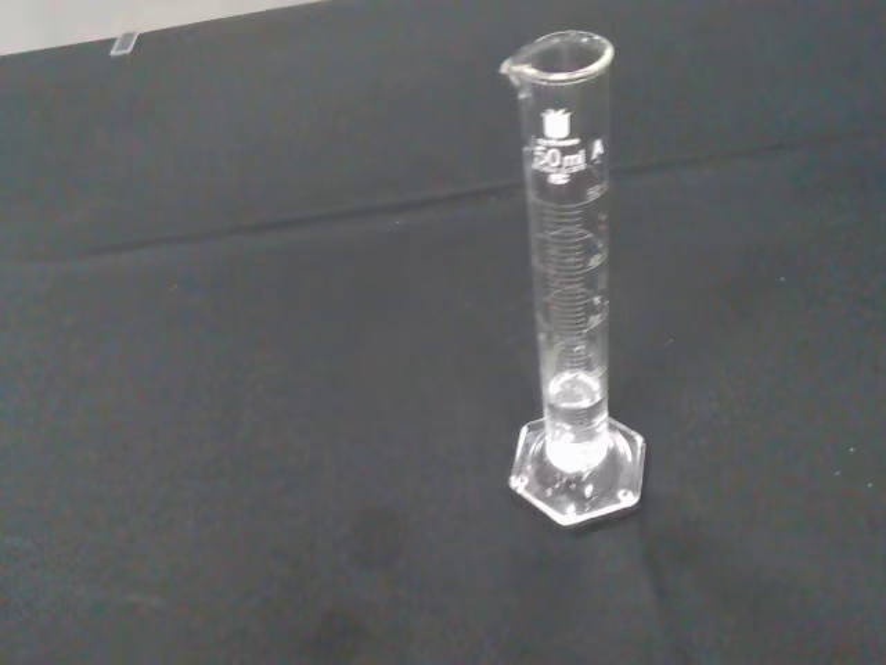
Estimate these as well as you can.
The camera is 316 millimeters above the table.
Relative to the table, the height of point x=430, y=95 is 0 millimeters.
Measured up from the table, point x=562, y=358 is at 78 millimeters.
